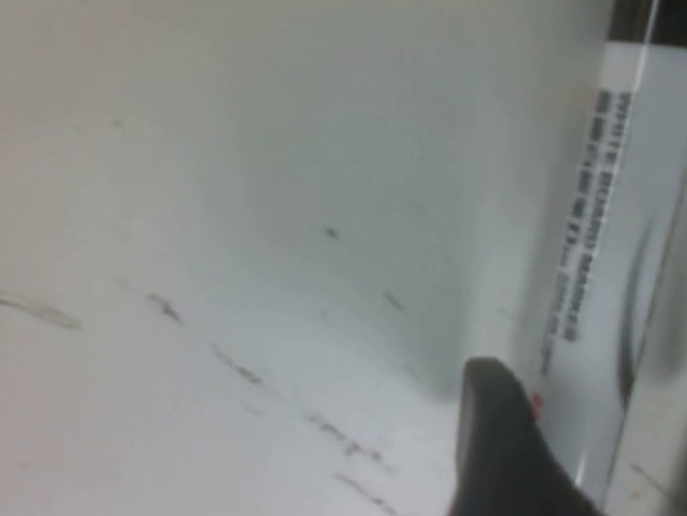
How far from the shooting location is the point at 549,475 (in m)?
0.079

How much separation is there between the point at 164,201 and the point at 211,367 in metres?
0.030

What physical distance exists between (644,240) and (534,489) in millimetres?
57

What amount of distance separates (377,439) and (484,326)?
2.8 centimetres

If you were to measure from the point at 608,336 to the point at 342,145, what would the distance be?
5.3 cm

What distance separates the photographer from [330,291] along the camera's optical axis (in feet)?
0.416

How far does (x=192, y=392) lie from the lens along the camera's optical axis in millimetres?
129

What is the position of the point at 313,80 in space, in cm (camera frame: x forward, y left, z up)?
(11.8, 0.5, 2.8)

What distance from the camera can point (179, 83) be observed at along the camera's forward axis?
11.6 cm

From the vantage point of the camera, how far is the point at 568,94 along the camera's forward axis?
12.3 cm

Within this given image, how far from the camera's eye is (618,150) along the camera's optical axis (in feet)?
0.381

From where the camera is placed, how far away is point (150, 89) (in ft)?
0.380

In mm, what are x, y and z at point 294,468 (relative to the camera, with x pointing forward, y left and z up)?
(135, 9, -38)

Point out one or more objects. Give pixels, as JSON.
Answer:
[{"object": "barrel", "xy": [600, 431]}]

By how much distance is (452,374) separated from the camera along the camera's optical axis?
0.133 m
